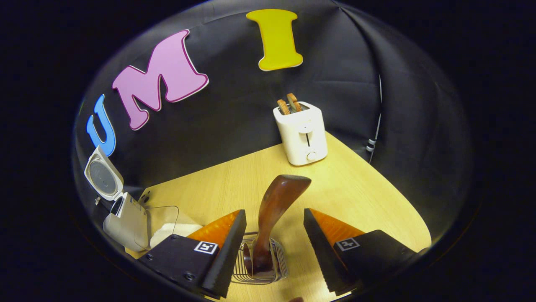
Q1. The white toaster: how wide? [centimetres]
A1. ~11.8 cm

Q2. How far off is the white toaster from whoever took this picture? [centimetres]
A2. ~31.7 cm

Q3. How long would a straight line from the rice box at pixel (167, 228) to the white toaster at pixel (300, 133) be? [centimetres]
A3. ~47.3 cm

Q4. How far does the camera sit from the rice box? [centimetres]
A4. ~24.1 cm

